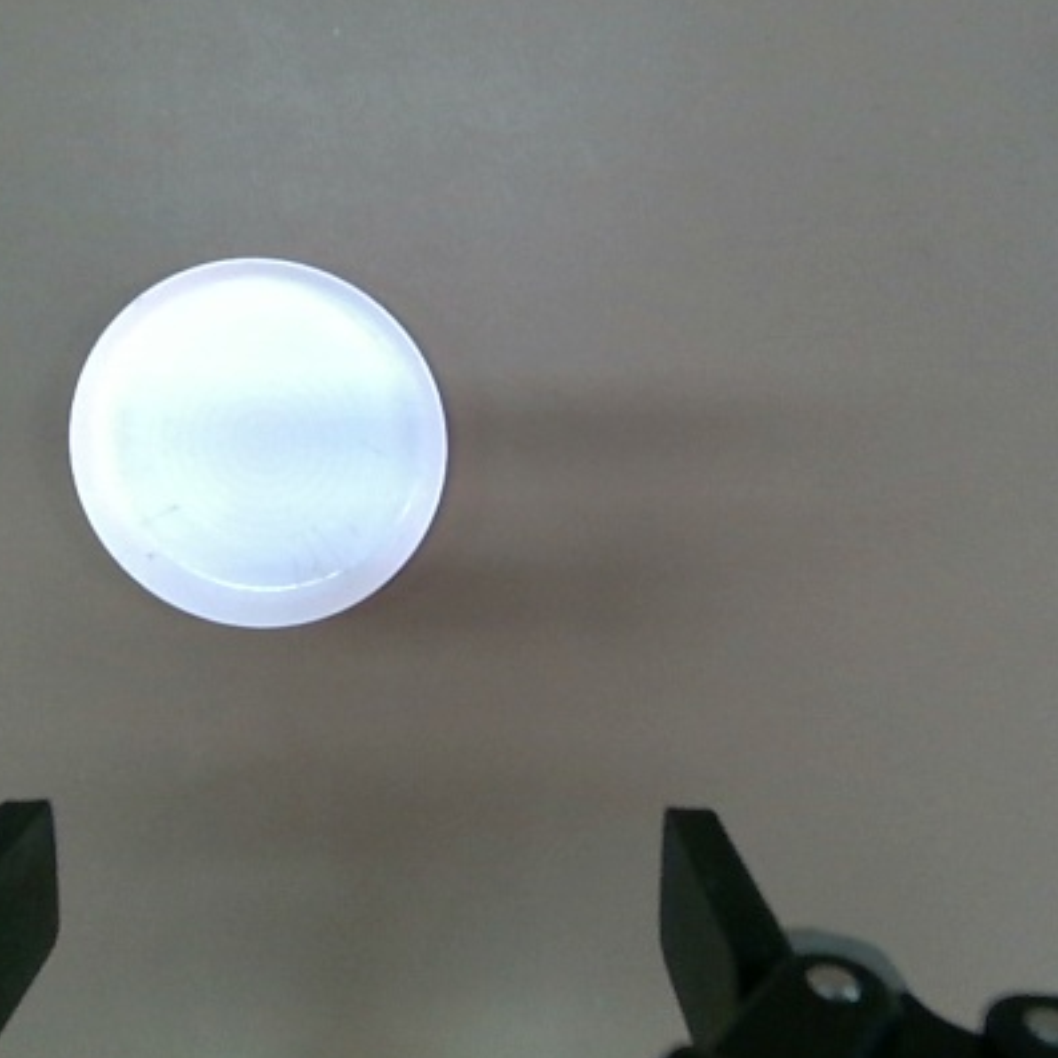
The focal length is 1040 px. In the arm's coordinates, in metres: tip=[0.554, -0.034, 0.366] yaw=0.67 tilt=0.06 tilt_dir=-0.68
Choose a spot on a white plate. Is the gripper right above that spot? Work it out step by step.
White plate: pixel (259, 425)
Where the gripper would land: (397, 452)
Offset right in the image ≈ -0.069 m
Offset up in the image ≈ 0.015 m
Image right, in the arm's axes = (cos(yaw), sin(yaw)) = (cos(0.67), sin(0.67)) = (0.784, 0.621)
Image up, in the arm's axes = (-sin(yaw), cos(yaw)) = (-0.621, 0.784)
Move = offset right × image right + offset up × image up = -0.069 × (0.784, 0.621) + 0.015 × (-0.621, 0.784) = (-0.063, -0.031) m
Goal = tip + move = (0.554, -0.034) + (-0.063, -0.031) = (0.491, -0.065) m
Length of the move = √((-0.063)² + (-0.031)²) = 0.070 m
Lined up (within 0.02 m)? 0.070 ≥ 0.02, so no
